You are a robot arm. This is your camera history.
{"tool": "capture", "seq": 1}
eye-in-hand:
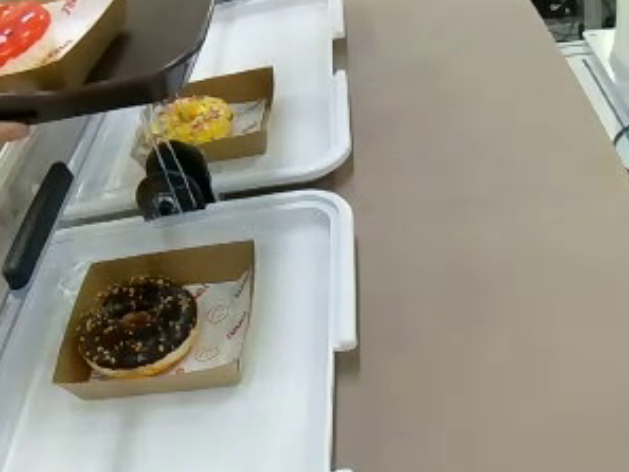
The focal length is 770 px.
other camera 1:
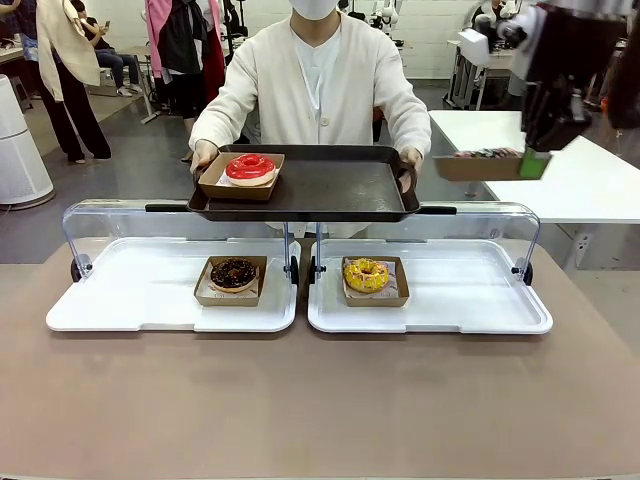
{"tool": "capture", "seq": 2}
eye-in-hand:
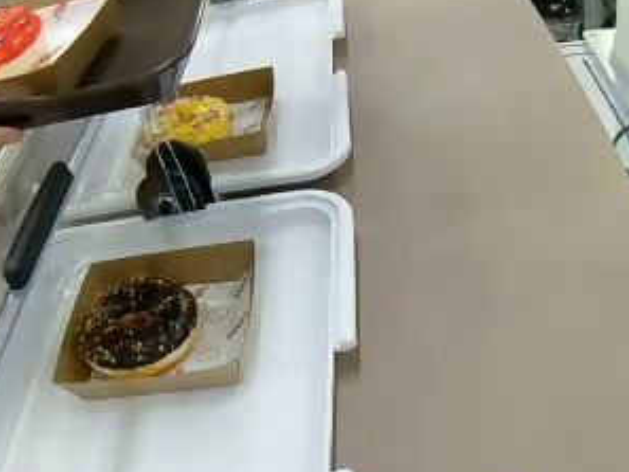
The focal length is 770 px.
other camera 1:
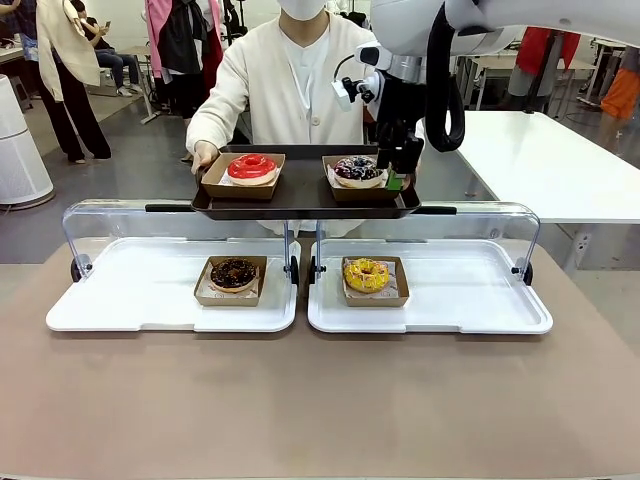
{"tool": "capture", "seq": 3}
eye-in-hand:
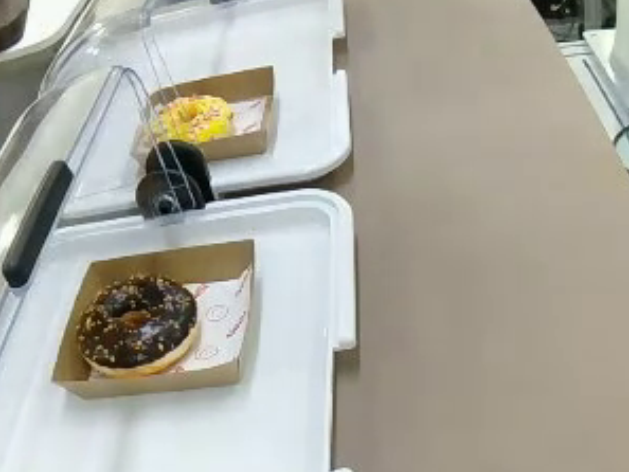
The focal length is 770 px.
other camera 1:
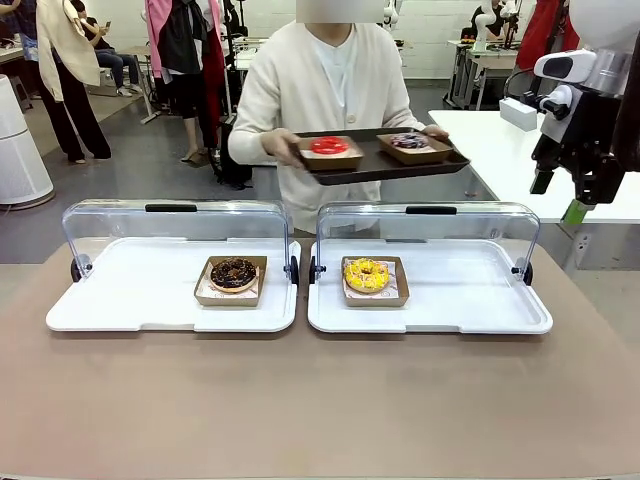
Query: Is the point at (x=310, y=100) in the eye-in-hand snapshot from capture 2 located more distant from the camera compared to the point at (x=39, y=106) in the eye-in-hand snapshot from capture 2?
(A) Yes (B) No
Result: (A)
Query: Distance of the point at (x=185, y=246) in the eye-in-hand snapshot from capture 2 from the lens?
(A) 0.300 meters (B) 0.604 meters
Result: (B)
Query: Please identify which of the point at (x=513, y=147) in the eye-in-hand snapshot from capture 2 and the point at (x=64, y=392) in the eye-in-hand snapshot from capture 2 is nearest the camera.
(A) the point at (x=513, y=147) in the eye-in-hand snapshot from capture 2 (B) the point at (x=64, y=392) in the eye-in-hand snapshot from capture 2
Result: (B)
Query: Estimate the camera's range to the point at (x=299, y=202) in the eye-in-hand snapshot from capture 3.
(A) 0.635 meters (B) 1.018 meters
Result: (A)
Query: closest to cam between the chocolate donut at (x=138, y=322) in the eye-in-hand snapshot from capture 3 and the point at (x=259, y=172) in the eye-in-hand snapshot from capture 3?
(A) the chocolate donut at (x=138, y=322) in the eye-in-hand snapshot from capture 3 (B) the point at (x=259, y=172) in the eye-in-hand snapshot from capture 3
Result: (A)
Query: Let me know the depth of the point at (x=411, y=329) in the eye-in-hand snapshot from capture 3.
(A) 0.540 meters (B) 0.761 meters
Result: (A)
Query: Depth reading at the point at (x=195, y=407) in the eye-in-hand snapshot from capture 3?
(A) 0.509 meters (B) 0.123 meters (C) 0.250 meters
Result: (A)
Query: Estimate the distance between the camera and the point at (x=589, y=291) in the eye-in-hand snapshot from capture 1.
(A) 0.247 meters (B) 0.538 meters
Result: (B)
